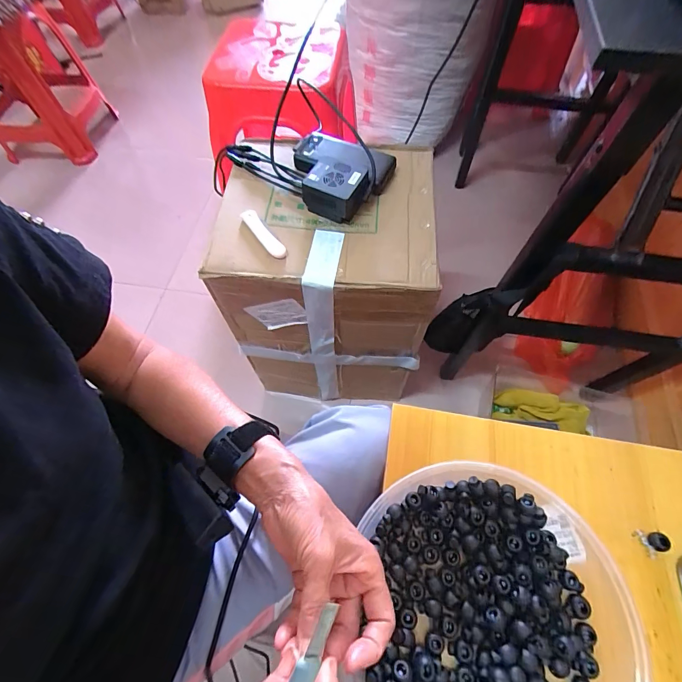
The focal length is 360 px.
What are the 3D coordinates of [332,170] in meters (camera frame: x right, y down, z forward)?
(-0.013, -0.243, 0.518)

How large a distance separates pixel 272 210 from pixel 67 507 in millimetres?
439

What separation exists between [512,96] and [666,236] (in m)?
0.60

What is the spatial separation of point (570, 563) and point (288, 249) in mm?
473

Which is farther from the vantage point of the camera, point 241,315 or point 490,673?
point 241,315

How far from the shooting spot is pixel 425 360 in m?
0.79

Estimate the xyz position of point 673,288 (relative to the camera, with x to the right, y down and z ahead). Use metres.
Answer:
(0.790, -0.124, 0.863)

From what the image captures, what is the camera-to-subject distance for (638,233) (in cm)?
46.9

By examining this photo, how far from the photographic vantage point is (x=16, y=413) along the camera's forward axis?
192 mm

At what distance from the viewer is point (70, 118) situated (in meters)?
1.15

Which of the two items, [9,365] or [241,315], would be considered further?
[241,315]

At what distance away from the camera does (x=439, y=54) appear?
1034 millimetres

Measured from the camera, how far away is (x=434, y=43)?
1.00m

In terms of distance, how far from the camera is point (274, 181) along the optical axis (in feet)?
1.84

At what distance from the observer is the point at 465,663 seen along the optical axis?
0.946 feet

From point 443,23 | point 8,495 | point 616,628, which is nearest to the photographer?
point 8,495

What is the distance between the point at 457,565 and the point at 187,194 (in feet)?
4.70

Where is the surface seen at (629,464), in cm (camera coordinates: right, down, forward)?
(28.6, 12.2, 36.0)

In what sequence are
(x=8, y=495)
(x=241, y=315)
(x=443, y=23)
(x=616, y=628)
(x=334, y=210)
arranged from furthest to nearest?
(x=443, y=23) > (x=241, y=315) > (x=334, y=210) > (x=616, y=628) > (x=8, y=495)

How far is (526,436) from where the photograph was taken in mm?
373

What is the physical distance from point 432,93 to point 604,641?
1319 millimetres

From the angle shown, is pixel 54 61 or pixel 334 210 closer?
pixel 334 210

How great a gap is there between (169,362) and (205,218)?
3.708ft
